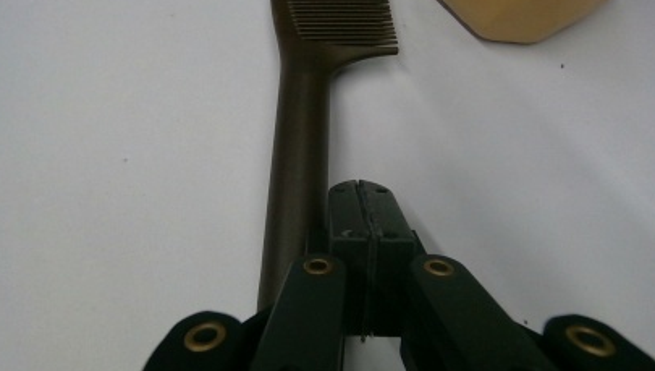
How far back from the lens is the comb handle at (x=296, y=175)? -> 95 millimetres.
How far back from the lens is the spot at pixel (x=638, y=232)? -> 113 millimetres.
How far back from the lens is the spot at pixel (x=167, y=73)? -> 147 millimetres.
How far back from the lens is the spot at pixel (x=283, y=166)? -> 105 millimetres.
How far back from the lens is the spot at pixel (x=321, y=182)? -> 97 millimetres.
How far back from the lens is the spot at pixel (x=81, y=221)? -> 124 millimetres.
